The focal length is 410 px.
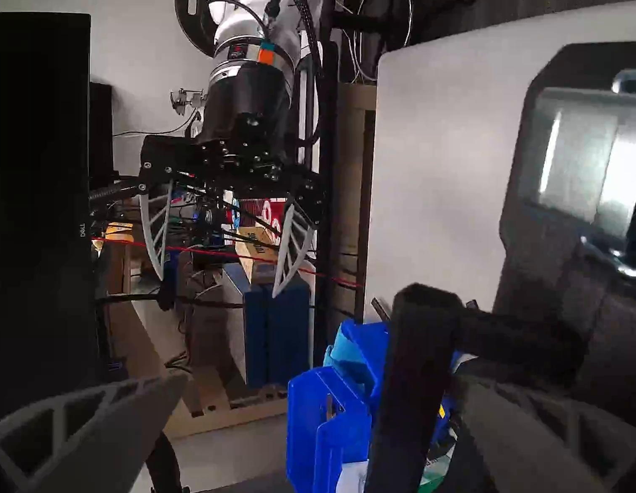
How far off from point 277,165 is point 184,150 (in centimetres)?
7.2

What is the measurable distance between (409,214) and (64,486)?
1.632 feet

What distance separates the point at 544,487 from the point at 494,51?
409 mm

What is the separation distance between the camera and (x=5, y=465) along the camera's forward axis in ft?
0.194

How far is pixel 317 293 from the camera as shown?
0.813m

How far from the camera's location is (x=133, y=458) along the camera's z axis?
0.279 ft

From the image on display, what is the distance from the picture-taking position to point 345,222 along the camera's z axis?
0.816 meters

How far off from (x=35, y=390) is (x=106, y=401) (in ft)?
1.183

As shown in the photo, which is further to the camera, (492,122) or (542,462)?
(492,122)

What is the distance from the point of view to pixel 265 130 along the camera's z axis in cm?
29.7

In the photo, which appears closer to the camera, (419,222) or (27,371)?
(27,371)

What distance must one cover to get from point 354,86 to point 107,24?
5.445 ft

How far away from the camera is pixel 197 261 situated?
3.627ft

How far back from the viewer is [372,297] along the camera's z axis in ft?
2.069

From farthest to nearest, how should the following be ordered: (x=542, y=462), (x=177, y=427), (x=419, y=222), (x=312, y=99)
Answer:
(x=177, y=427) > (x=312, y=99) > (x=419, y=222) > (x=542, y=462)

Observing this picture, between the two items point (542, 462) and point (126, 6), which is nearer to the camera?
point (542, 462)

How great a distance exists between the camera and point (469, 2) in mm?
1427

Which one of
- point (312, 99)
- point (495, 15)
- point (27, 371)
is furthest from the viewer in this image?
point (495, 15)

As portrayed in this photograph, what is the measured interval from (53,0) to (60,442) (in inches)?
91.87

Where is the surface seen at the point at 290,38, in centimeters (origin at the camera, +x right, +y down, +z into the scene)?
(-2.4, -18.6, 35.9)

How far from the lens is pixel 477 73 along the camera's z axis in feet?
1.320

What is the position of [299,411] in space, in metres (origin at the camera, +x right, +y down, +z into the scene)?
(-0.025, 0.237, 0.569)

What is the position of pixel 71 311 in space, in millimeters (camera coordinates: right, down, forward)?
(-248, 64, 386)
